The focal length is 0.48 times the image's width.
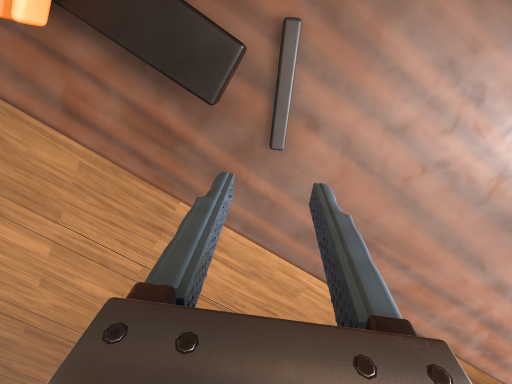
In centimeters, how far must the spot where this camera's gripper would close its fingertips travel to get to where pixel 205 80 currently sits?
12.5

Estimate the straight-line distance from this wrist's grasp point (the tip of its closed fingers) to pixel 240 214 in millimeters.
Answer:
183

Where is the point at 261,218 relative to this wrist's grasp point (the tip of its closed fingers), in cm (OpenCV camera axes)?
(-0.3, 3.8, 17.8)

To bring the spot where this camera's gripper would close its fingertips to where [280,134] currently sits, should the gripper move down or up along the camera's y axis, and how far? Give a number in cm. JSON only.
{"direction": "up", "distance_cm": 6.3}

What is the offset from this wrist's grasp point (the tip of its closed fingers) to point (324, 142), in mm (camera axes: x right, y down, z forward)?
(69, -56, 127)

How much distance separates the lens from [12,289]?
158.6cm

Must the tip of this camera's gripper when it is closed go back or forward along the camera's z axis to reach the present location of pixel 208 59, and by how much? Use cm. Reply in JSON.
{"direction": "forward", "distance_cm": 4.9}

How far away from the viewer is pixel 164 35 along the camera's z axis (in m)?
0.211

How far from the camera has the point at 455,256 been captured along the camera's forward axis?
0.350 m

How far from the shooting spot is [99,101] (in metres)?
0.293

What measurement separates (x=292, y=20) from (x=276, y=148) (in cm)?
12.4

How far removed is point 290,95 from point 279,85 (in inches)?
0.61

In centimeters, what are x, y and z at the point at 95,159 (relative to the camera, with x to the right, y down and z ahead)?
(-73.0, -14.8, 115.3)

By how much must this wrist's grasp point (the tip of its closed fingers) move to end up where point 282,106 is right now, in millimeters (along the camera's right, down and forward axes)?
(17, -90, 103)

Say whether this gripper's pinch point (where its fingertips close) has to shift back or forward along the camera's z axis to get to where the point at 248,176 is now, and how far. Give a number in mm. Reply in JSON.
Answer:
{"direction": "forward", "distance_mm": 152}

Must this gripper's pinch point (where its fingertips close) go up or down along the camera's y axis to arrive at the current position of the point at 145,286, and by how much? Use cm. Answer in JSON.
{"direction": "down", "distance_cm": 2.9}

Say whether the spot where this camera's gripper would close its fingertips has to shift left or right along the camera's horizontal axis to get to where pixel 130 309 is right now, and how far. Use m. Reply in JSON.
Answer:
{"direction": "left", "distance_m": 0.040}

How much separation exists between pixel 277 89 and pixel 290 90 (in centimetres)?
1.4

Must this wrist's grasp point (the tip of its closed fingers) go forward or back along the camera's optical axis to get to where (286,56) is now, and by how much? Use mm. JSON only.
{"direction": "forward", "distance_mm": 82}

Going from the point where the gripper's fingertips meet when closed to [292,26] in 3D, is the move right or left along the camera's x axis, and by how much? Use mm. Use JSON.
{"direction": "right", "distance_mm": 24}
